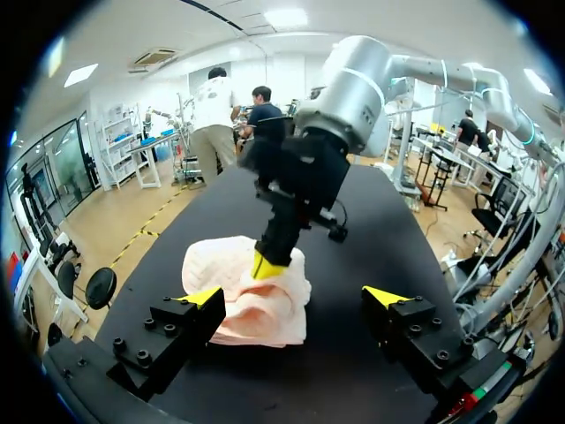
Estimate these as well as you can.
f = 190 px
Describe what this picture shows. In a bright lab with people working in the background, a robot arm reaches down to a pale pink cloth on a dark table, with black and yellow gripper fingers in the foreground.
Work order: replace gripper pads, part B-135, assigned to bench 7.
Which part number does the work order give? B-135
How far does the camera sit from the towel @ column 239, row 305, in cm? about 21.2 cm
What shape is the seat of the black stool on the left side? Round
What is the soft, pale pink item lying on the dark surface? A folded cloth
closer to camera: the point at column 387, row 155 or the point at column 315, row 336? the point at column 315, row 336
